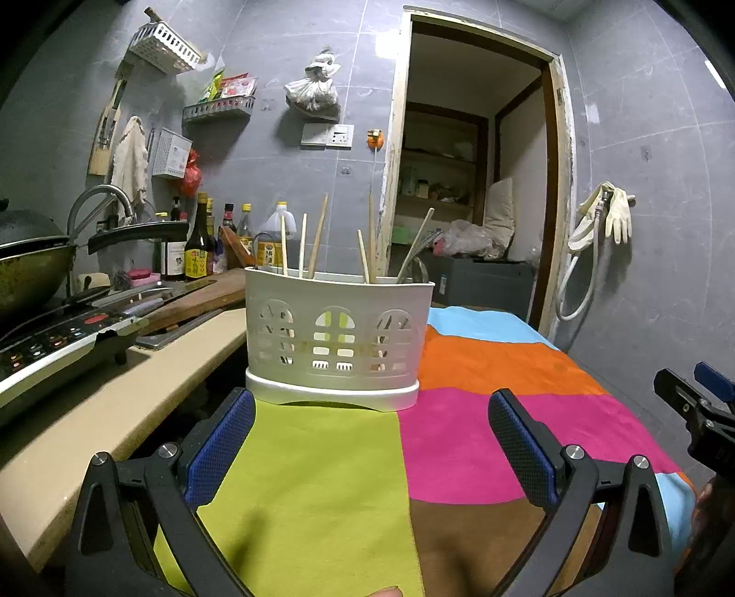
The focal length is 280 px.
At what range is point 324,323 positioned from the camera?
243mm

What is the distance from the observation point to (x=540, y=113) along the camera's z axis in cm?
111.4

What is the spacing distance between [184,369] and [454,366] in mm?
354

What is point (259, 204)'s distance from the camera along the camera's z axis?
860 mm

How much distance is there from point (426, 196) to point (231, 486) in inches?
88.34

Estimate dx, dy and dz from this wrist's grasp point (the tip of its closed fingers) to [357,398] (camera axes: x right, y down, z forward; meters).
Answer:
(-0.011, 0.050, 0.131)

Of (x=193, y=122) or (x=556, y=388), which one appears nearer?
(x=556, y=388)

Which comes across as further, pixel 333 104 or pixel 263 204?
pixel 263 204

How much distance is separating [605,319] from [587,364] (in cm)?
19.2

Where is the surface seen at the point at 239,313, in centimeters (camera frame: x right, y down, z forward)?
(-24.7, 0.7, 49.7)

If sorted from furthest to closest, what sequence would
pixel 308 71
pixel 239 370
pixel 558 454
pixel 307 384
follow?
1. pixel 308 71
2. pixel 239 370
3. pixel 307 384
4. pixel 558 454

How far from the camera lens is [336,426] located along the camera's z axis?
0.234 metres

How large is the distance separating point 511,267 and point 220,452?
1.476m

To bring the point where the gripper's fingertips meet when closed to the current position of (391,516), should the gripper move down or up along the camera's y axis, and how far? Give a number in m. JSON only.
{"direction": "down", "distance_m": 0.095}

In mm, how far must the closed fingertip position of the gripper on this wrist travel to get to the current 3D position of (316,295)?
124

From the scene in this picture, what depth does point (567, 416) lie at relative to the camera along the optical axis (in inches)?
9.99

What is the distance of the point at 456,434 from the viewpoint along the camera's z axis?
23.6 centimetres

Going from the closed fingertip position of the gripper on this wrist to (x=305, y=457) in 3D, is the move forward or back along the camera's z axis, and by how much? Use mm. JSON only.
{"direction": "forward", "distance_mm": 59}

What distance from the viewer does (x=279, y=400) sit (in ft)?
0.847

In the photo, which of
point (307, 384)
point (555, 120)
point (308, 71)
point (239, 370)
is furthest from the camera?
point (555, 120)

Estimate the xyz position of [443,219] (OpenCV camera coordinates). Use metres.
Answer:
(0.599, -0.731, 2.138)

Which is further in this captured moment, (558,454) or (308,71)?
(308,71)

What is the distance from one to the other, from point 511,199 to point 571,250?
92.7 centimetres

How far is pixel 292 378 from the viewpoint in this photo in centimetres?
25.6

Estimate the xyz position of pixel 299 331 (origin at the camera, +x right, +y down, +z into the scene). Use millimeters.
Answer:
(-62, 19, 245)

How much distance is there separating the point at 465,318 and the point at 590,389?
1.031 ft

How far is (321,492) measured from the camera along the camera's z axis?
0.156 metres
